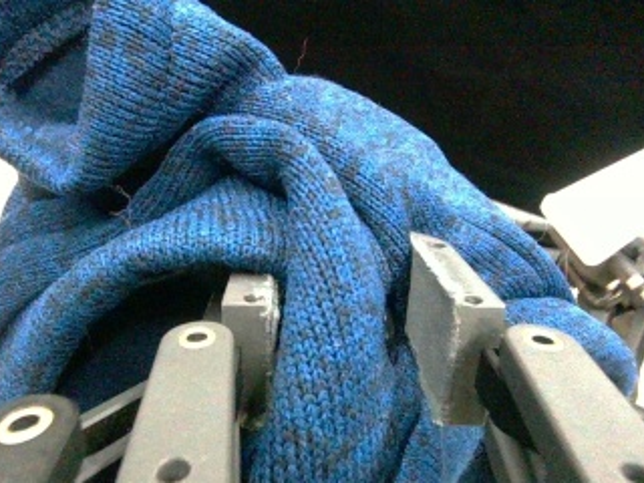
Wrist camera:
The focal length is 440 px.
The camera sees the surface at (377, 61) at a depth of 47 in.
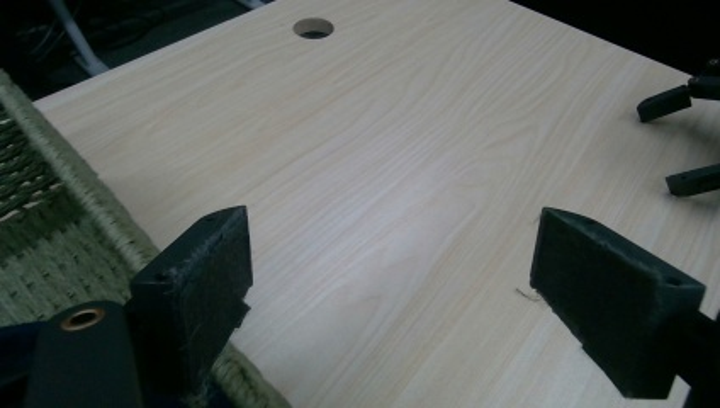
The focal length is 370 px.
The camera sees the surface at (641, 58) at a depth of 18 in.
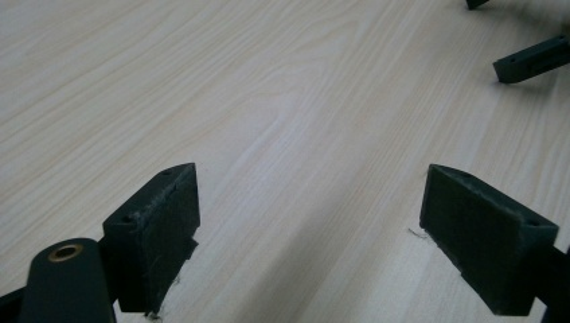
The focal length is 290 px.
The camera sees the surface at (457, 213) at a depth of 3 in.
